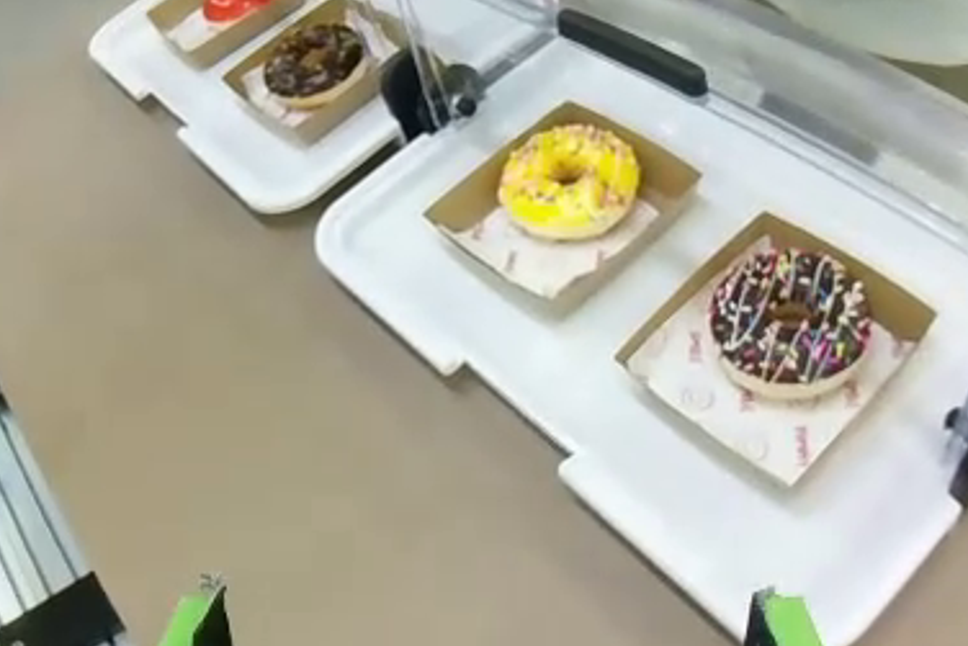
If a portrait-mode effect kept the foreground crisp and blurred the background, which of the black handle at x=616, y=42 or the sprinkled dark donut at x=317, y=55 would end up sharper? the black handle
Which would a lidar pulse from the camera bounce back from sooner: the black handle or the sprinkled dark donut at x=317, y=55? the black handle
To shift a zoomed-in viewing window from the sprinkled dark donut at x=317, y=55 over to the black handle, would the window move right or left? right
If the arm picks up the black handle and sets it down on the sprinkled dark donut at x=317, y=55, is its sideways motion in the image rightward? no
